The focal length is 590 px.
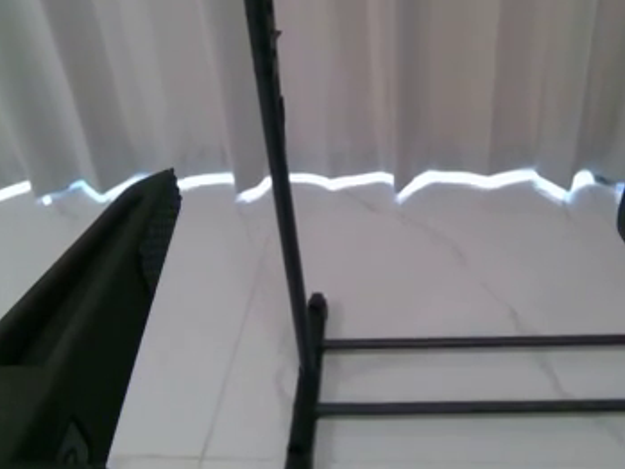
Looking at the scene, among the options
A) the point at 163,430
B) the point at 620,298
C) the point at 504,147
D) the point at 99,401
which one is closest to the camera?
the point at 99,401

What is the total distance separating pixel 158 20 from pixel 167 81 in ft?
0.499

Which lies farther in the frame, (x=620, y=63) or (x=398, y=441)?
(x=620, y=63)

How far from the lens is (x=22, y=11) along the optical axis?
1374 mm

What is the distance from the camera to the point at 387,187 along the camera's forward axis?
1.506 metres

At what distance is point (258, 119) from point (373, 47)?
340 millimetres

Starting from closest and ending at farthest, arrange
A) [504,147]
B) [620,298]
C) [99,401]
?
[99,401] → [620,298] → [504,147]

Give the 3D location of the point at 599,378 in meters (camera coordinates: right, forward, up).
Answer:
(0.483, 0.955, -0.243)

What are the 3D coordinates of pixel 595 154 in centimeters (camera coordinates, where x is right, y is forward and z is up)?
(72.1, 141.7, 20.1)

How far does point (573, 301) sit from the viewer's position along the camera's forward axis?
1.123 metres

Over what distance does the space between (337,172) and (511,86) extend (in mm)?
493

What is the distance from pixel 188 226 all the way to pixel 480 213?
2.320 ft

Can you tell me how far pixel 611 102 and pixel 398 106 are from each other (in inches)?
20.24

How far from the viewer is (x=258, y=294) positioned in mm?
1225

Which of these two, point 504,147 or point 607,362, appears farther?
point 504,147

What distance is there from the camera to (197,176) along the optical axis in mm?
1591

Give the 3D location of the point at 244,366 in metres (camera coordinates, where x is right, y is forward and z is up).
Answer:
(-0.119, 1.071, -0.236)

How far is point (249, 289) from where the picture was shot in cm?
124.3

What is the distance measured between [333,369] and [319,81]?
2.348ft

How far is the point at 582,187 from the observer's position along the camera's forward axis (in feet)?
4.688

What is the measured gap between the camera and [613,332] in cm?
104.6

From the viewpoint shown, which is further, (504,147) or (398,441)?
(504,147)

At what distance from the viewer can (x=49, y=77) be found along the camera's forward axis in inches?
57.60
